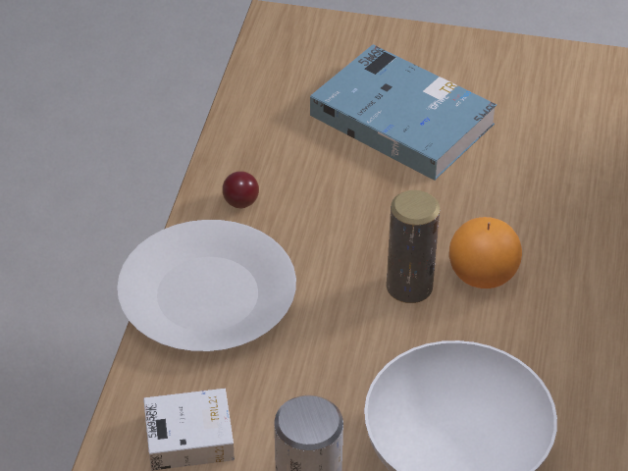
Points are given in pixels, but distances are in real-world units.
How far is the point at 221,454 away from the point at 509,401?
1.003 feet

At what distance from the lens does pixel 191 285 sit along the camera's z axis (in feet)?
5.68

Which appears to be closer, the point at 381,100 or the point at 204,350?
the point at 204,350

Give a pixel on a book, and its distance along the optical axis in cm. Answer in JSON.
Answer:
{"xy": [402, 111], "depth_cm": 190.1}

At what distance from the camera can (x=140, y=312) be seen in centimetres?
168.9

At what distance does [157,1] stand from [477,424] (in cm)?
173.3

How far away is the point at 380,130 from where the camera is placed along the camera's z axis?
1.88 metres

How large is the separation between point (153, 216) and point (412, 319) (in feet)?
3.47

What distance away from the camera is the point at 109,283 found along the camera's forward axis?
8.415ft

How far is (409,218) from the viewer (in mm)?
1625

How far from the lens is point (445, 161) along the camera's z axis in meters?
1.87

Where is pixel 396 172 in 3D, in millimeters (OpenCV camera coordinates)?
(102, -78, 1871)

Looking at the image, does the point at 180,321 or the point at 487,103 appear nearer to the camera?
the point at 180,321

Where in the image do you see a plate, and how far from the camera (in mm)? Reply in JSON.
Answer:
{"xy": [206, 285], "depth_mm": 1732}

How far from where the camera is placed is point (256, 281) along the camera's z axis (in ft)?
5.70

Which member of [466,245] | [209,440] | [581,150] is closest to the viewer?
[209,440]

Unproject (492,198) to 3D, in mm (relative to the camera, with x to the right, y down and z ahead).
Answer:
(215, -44, 1839)

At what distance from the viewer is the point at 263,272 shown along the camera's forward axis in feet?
5.71

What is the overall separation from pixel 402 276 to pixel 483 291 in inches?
4.22
